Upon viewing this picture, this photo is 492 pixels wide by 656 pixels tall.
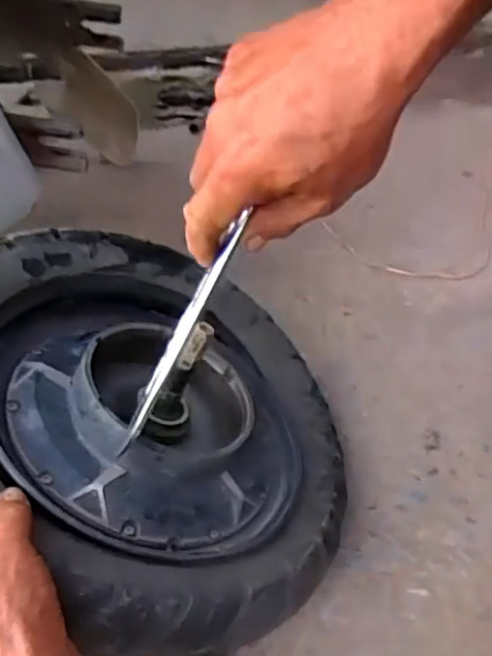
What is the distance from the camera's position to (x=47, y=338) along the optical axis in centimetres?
53.4

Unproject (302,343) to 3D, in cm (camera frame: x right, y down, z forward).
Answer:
(6.6, 2.5, 74.8)

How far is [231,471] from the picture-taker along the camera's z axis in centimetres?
51.1

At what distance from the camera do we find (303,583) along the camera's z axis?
47.0 centimetres

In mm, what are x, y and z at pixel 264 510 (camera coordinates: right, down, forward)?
(16, 150, 507)

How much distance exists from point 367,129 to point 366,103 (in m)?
0.01

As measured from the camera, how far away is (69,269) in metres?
0.57

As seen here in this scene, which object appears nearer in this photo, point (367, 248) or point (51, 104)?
point (367, 248)

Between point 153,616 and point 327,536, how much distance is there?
17.5 centimetres

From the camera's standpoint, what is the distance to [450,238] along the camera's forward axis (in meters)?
0.86

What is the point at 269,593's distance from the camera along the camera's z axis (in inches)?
17.56

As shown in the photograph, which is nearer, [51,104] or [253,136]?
[253,136]

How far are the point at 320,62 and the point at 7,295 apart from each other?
308 mm

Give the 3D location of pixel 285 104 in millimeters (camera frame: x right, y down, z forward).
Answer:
(19, -98, 319)

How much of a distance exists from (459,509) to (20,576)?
428 millimetres

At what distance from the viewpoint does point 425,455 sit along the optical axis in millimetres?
654

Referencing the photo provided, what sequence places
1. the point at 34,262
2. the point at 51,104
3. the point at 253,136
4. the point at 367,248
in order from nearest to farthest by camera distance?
the point at 253,136 < the point at 34,262 < the point at 367,248 < the point at 51,104

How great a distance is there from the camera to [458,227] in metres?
0.87

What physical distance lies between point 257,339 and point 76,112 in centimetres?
47.7

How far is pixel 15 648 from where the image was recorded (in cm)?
32.1

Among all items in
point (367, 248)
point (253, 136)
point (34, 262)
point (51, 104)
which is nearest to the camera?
point (253, 136)

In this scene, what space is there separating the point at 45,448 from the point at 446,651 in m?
0.38
